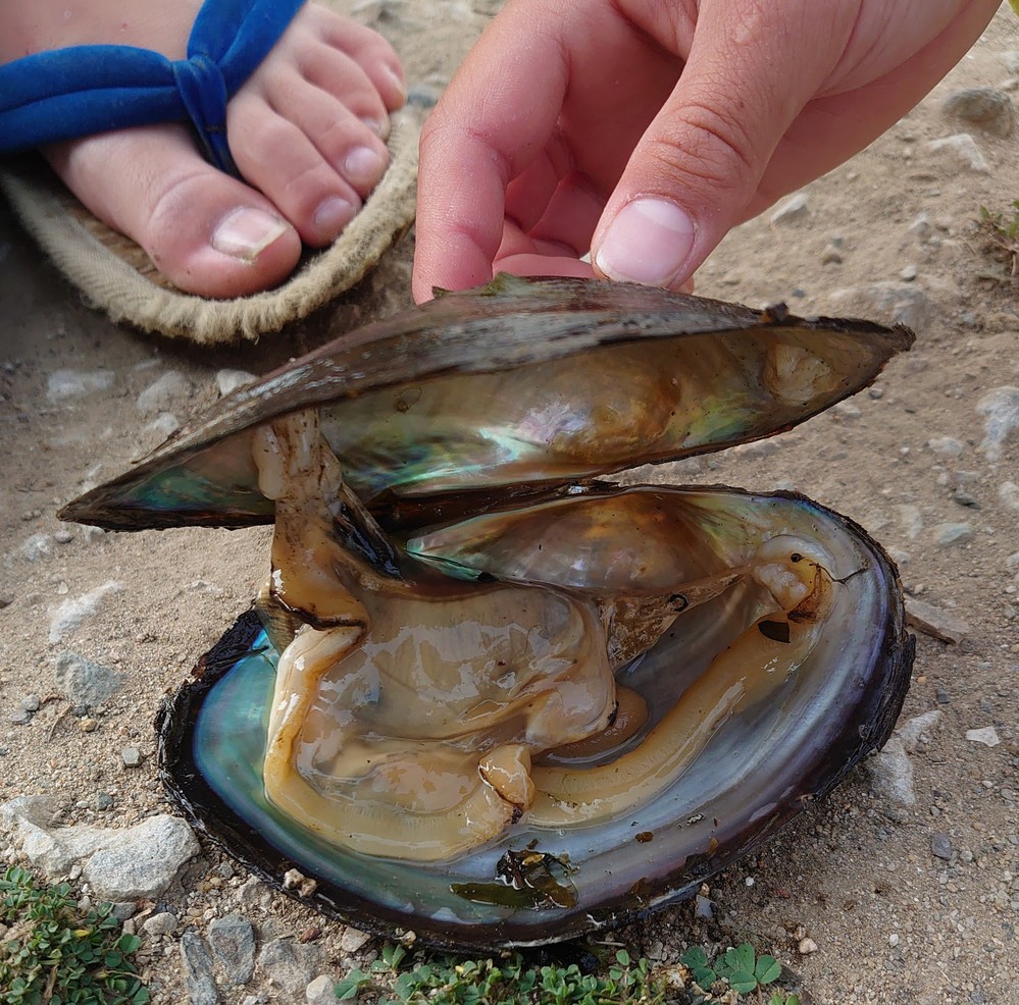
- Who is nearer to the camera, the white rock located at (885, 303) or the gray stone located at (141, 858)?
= gray stone
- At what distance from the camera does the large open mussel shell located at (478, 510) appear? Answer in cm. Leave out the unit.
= 24.9
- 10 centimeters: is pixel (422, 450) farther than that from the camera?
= yes
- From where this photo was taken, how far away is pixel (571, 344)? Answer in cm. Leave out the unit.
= 20.3
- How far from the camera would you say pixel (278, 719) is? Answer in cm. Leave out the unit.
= 23.8
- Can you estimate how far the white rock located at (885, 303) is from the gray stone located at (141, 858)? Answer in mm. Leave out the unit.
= 222
